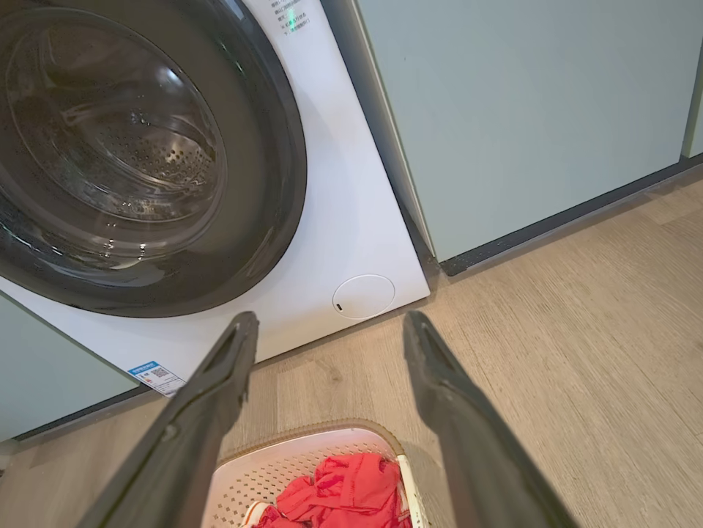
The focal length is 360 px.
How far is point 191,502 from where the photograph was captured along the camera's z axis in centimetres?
6.5

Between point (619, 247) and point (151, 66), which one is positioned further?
point (619, 247)

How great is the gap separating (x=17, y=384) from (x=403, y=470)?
79.3 cm

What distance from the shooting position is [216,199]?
0.48 metres

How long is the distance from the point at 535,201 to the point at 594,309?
18.9 cm

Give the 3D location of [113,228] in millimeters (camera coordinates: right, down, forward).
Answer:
(-347, -52, 501)

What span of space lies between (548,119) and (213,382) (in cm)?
57.9

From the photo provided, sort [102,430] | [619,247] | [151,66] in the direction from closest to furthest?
[151,66], [619,247], [102,430]

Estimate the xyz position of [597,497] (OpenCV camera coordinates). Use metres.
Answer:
(0.279, 0.265, 0.419)

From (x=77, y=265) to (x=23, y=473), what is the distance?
77.5cm

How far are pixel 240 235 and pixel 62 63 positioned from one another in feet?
0.91

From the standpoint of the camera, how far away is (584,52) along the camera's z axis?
0.47m

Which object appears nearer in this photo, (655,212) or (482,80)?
(482,80)

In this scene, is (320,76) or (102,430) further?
(102,430)

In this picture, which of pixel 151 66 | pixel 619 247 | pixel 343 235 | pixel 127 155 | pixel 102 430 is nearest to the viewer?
pixel 151 66

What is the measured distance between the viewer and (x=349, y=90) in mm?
425

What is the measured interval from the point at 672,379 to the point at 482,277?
303mm

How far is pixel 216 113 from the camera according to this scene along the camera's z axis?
40.0 cm

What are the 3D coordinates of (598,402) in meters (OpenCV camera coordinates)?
(0.321, 0.180, 0.486)

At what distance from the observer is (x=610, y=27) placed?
1.497 feet

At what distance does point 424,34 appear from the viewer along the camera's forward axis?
41.8 cm

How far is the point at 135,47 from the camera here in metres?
0.36

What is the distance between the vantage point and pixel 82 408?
765 mm
